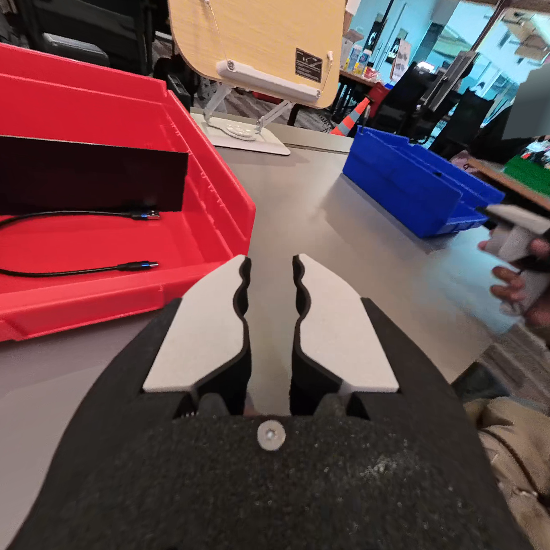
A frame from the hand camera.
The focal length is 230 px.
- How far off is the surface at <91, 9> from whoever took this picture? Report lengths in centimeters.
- Roughly 113.2 centimetres.
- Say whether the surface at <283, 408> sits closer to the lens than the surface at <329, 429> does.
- No.
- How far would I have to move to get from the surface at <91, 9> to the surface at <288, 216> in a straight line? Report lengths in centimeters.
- Roughly 169.8 centimetres.
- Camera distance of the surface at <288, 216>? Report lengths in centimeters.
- Roughly 37.0 centimetres.
